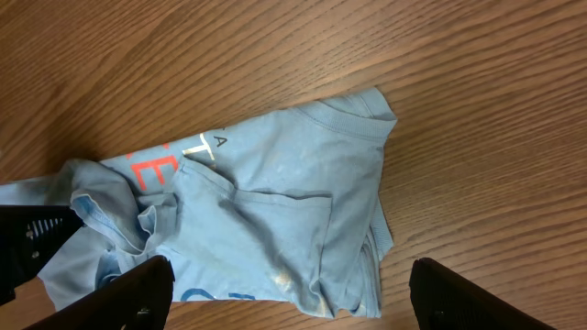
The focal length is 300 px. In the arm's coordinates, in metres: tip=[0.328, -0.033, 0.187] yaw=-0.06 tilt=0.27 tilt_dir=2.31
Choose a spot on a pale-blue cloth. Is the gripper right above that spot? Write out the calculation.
Pale-blue cloth: at (245, 200)
Where the gripper would land: (330, 155)
Gap right in the image ≈ -0.084 m
Gap up in the image ≈ -0.050 m
Image right, in the arm's axes = (cos(yaw), sin(yaw)) = (cos(-0.06), sin(-0.06)) = (0.998, -0.060)
Image up, in the arm's axes = (-sin(yaw), cos(yaw)) = (0.060, 0.998)
Move = gap right · image right + gap up · image up = -0.084 · (0.998, -0.060) + (-0.050) · (0.060, 0.998) = (-0.087, -0.045) m
Target = tip + move = (0.328, -0.033) + (-0.087, -0.045) = (0.241, -0.078) m
Length of the move = √((-0.087)² + (-0.045)²) = 0.098 m
Lined up (within 0.02 m)? 0.098 ≥ 0.02, so no
